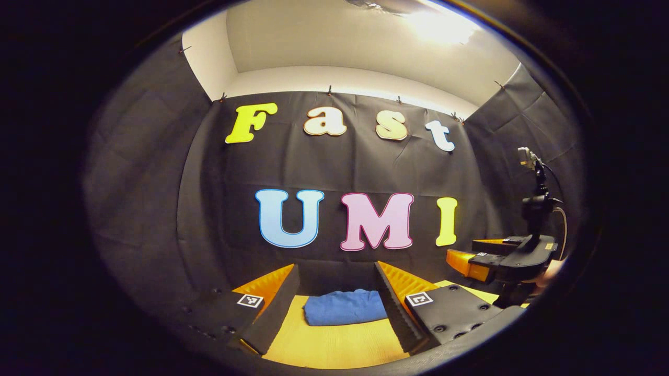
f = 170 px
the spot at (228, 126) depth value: 75.5 centimetres
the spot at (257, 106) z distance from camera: 76.4 centimetres
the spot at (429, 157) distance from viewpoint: 74.4 centimetres
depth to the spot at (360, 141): 72.0 centimetres
